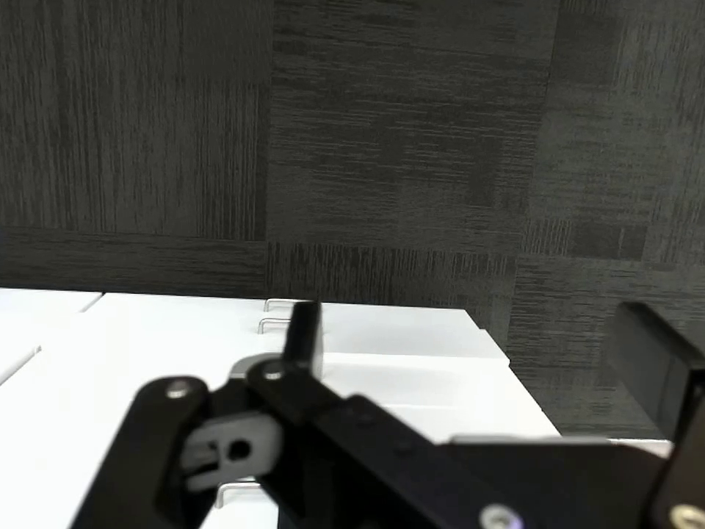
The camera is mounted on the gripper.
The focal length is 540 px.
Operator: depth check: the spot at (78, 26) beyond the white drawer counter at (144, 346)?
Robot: Yes
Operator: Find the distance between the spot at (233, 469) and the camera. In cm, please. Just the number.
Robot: 11.5
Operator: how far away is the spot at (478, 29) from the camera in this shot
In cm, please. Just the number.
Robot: 118.4
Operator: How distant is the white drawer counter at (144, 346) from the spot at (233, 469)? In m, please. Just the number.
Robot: 0.872
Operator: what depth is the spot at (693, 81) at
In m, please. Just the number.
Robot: 1.243
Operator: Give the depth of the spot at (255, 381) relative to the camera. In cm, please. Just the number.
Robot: 11.1
